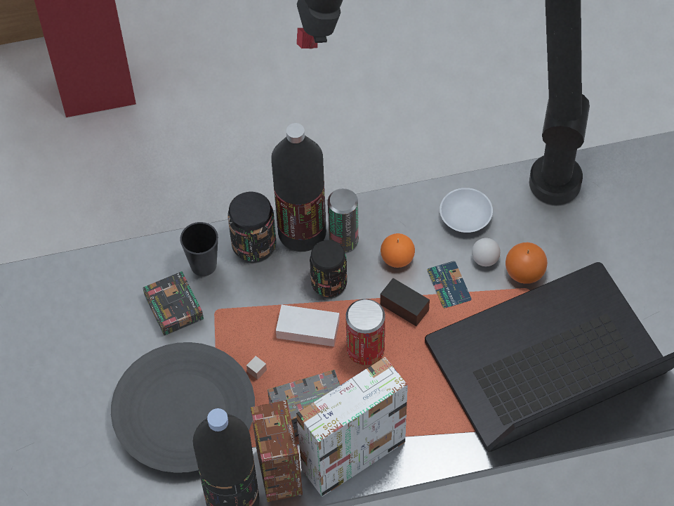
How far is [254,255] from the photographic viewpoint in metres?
2.878

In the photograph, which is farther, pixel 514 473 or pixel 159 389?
pixel 514 473

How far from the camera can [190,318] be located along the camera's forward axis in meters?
2.818

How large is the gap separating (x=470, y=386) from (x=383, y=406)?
0.866 ft

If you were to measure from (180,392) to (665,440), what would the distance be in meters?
1.346

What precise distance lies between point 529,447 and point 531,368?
0.142m

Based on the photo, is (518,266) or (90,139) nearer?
(518,266)

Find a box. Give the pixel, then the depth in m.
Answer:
(352, 426), 2.516 m

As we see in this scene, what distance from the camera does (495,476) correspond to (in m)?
3.599

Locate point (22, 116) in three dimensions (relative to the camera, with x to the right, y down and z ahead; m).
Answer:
(-0.806, -0.350, 4.142)

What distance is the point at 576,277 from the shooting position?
112.50 inches

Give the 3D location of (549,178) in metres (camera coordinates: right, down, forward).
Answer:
(0.384, -0.134, 2.923)

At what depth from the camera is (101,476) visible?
2.689 m

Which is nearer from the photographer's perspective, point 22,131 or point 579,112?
point 579,112

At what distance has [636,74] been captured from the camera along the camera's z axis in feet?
13.699

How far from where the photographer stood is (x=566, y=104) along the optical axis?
2.726 metres

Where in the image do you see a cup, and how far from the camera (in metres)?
(200, 247), 2.892 metres

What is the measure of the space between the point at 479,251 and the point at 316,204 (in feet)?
0.996

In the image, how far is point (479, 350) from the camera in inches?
109.64
